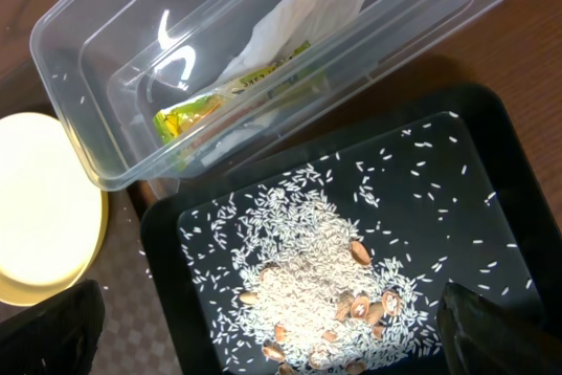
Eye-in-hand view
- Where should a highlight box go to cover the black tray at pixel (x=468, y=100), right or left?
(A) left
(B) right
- B
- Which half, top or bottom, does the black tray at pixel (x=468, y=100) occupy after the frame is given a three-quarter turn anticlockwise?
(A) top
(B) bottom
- B
